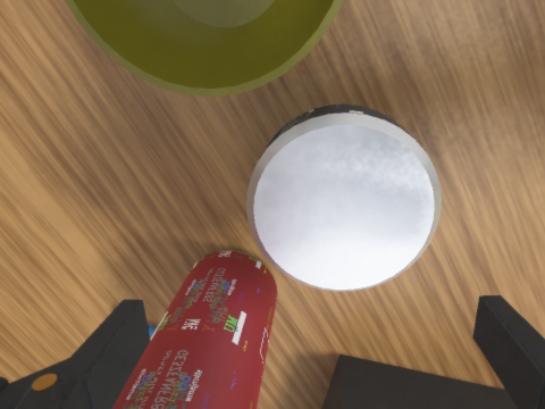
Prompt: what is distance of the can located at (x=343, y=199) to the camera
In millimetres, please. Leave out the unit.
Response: 156

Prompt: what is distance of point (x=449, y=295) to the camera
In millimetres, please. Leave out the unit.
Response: 207

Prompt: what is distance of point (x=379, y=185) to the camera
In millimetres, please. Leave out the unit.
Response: 152

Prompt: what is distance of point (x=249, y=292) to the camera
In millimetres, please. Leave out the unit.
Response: 181

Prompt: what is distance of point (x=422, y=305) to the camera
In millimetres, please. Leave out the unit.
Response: 211

